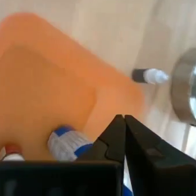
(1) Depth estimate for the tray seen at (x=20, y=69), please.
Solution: 0.180 meters.
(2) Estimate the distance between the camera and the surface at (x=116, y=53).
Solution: 0.231 meters.
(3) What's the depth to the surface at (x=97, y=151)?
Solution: 0.066 meters.
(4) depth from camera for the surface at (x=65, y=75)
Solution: 0.202 meters.
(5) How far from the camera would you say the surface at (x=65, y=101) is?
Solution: 0.205 meters.
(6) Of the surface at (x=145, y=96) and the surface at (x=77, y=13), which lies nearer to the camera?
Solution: The surface at (x=77, y=13).
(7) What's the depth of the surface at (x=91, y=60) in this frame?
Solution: 0.216 meters.
